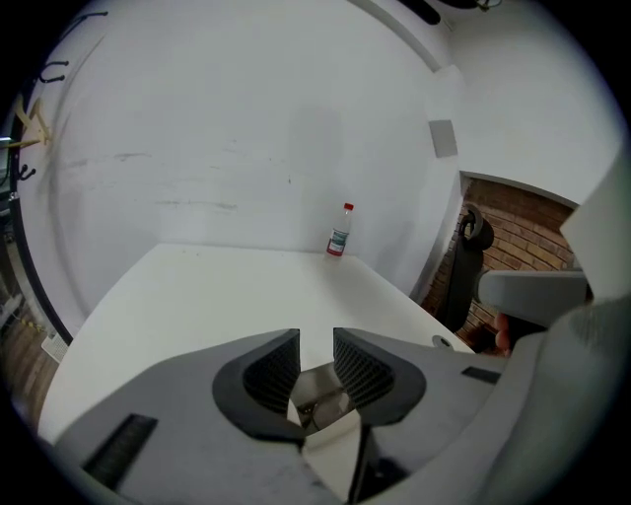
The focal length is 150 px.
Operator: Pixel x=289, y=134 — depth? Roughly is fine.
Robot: Approx. 42 cm.
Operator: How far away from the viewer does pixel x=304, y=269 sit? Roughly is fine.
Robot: Approx. 48 cm.
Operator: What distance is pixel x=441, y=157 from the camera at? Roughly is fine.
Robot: Approx. 70 cm.
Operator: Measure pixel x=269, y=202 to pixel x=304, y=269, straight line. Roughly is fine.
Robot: Approx. 26 cm.
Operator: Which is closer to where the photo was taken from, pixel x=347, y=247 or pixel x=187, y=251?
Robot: Pixel x=187, y=251.
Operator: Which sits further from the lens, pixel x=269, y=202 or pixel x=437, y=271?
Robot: Pixel x=437, y=271.
